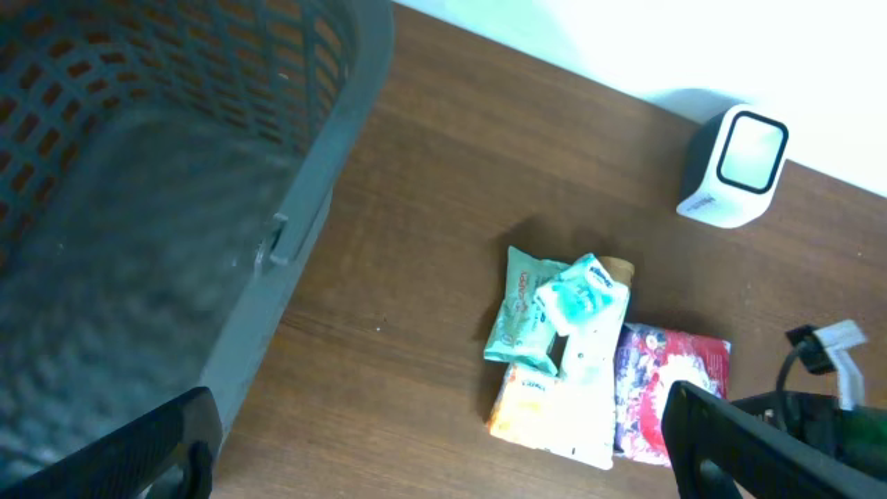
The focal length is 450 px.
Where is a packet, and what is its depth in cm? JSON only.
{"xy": [521, 334], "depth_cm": 46.1}
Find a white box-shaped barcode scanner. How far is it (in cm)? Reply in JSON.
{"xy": [738, 144], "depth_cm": 51.1}
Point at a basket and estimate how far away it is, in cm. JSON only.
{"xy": [186, 106], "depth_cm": 44.4}
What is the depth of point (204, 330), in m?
0.415
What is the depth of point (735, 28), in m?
0.464
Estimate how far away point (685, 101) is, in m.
0.582
